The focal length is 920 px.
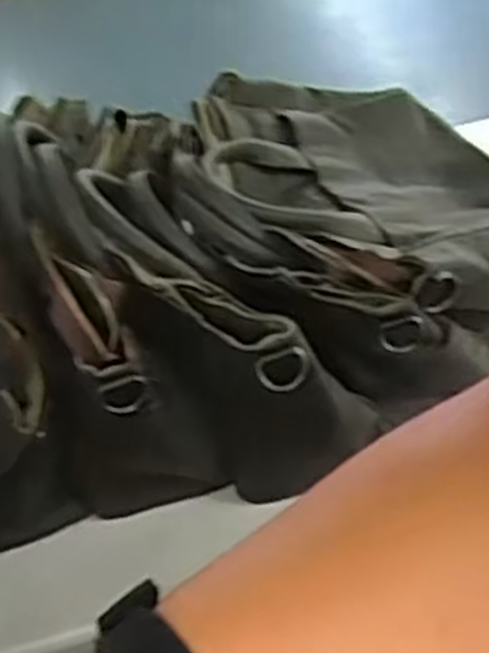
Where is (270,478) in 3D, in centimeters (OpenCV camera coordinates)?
(1.8, 10.4, 62.8)

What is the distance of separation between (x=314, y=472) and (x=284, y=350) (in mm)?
147

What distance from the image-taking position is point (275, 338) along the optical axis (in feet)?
1.66

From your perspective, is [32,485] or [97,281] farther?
[32,485]

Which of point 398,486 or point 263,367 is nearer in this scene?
point 398,486

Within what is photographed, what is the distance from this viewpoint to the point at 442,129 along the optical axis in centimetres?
75.8

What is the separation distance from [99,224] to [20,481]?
18.1 centimetres

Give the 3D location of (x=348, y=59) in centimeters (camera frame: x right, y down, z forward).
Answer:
(29.7, -75.9, 273.8)

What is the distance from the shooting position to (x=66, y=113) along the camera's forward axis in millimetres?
689

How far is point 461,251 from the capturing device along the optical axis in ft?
1.97

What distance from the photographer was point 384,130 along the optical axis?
764 mm

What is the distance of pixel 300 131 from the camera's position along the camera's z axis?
738mm

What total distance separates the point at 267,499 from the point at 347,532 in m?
0.38

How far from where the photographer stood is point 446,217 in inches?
26.79

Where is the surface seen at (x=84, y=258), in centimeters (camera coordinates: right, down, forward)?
(-9.3, -3.9, 54.6)

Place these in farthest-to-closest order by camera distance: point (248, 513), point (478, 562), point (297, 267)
point (248, 513)
point (297, 267)
point (478, 562)

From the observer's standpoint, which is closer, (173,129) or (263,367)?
(263,367)

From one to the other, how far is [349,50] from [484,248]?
2206 millimetres

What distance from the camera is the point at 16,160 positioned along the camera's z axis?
1.788 ft

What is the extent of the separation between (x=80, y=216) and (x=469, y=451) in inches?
13.13

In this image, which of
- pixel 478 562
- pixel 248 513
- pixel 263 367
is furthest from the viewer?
pixel 248 513

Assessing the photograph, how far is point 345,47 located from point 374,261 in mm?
2249

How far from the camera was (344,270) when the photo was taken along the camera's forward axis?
572 mm
